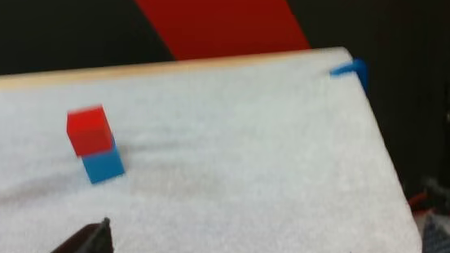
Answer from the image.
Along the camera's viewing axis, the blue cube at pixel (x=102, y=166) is 0.568 m out.
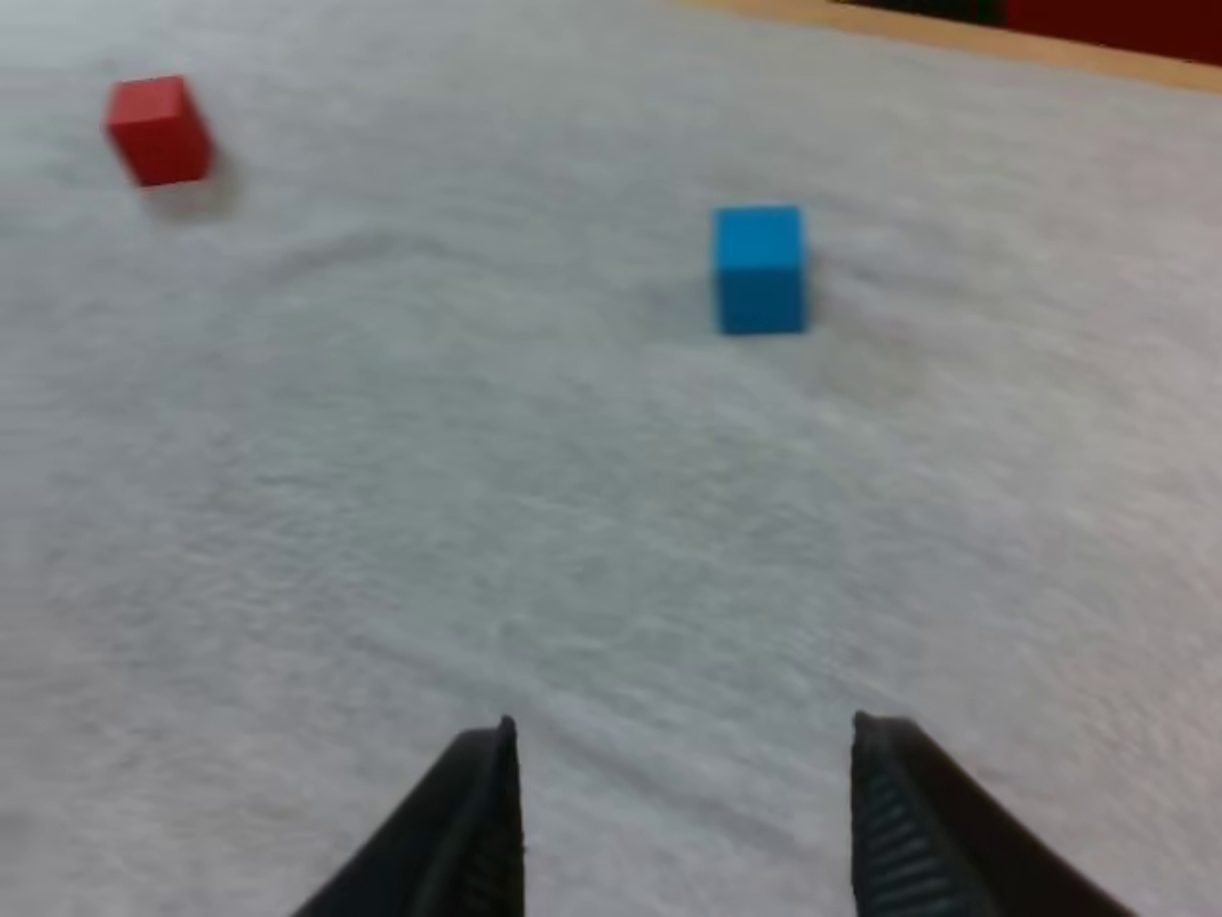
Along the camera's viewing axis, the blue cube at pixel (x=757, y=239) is 0.498 m out.
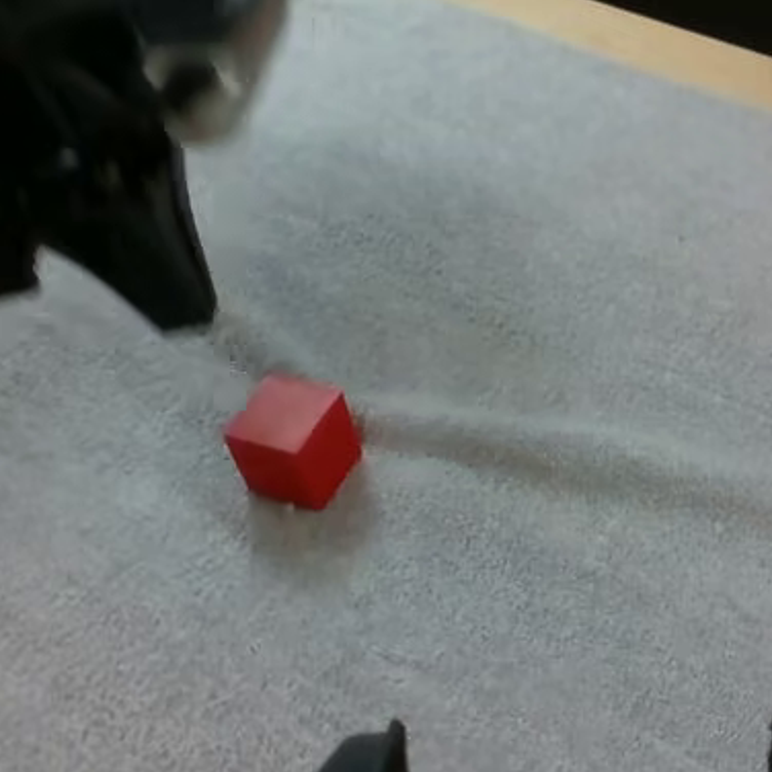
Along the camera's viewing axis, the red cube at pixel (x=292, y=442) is 0.525 m out.
